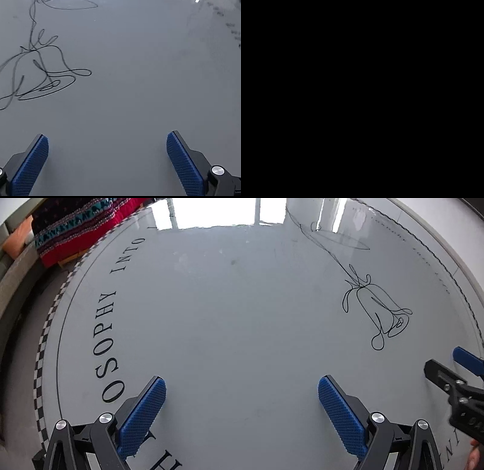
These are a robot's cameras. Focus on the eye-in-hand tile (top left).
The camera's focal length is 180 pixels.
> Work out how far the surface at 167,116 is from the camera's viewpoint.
13.4 centimetres.
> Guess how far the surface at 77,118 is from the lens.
12.9 centimetres.
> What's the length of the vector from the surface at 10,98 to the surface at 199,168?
15.0 centimetres.
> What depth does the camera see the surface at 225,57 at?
17.4 centimetres.
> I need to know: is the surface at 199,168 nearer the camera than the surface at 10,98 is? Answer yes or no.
Yes.
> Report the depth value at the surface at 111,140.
12.2 centimetres.
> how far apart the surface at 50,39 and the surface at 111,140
12.7 centimetres.
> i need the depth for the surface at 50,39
17.4 centimetres.
